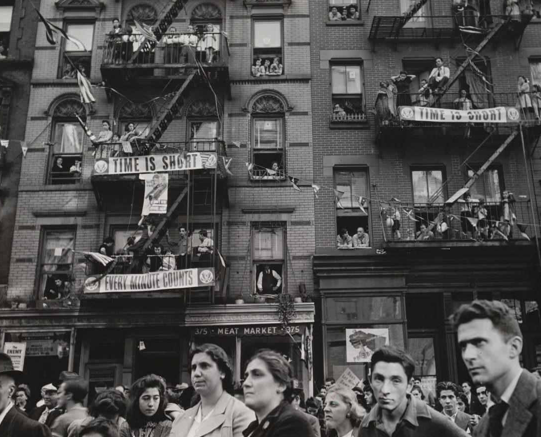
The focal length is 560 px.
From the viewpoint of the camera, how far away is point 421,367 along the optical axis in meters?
16.5

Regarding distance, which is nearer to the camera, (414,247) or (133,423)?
(133,423)

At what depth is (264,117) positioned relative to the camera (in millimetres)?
18484

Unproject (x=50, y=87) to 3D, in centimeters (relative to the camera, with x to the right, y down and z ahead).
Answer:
(-723, -430, 1856)

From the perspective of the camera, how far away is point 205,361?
4398 mm

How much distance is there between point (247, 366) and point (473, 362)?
1.63 metres

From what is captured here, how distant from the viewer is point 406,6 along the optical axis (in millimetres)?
19330

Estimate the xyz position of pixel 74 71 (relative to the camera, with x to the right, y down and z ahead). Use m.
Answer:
(-6.53, -4.92, 18.83)

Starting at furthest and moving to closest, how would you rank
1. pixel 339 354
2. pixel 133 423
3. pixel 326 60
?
pixel 326 60, pixel 339 354, pixel 133 423

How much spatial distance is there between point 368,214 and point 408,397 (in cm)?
1350

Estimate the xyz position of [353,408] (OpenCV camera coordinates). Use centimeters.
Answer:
(79, 180, 538)

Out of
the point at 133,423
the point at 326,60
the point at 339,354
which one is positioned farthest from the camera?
the point at 326,60

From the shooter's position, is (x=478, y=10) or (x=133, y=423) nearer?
(x=133, y=423)

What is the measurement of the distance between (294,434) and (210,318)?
12686mm

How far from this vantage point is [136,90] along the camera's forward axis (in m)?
18.4

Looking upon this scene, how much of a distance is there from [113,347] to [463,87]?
44.7ft

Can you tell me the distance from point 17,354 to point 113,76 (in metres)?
8.72

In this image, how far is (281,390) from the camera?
12.5 ft

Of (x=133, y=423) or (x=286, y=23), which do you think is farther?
(x=286, y=23)

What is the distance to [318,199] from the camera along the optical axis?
1749 centimetres

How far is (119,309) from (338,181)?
25.1 ft

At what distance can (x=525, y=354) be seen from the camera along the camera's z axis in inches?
638

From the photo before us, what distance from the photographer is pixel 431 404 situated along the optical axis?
11712 mm
